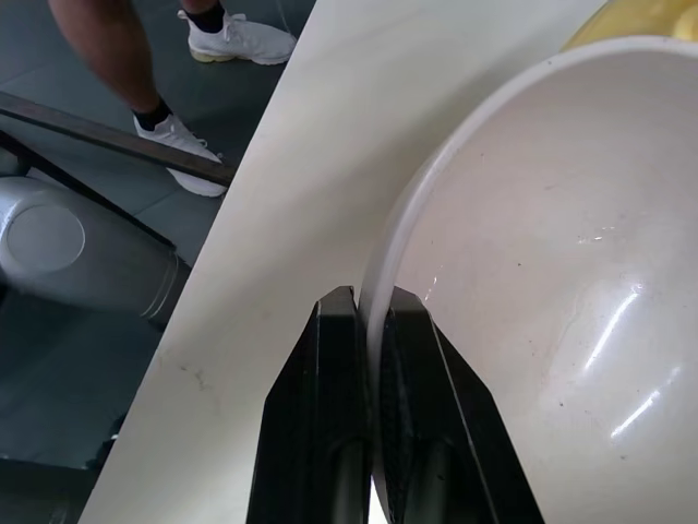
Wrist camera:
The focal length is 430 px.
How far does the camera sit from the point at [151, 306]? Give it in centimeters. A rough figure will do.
About 44 centimeters.
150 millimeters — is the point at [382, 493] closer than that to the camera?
Yes.
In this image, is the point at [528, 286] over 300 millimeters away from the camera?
No.
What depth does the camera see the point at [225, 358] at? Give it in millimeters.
About 265 millimeters.
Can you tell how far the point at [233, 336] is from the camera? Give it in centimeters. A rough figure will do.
About 27 centimeters.
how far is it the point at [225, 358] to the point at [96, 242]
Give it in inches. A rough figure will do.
About 8 inches.
